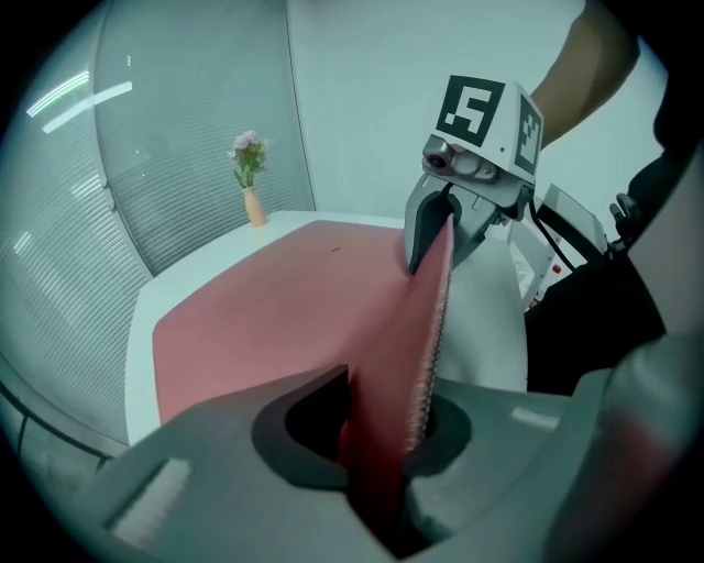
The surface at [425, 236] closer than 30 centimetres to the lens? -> yes
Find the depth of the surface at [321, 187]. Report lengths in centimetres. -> Maybe 103.6 centimetres.
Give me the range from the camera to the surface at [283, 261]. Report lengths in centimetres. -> Roughly 26.2 centimetres.
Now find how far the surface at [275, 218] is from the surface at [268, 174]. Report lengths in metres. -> My estimate is 0.486 metres.
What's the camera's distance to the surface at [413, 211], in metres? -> Close to 0.172 metres.
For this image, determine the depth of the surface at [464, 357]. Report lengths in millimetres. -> 123 millimetres, roughly.
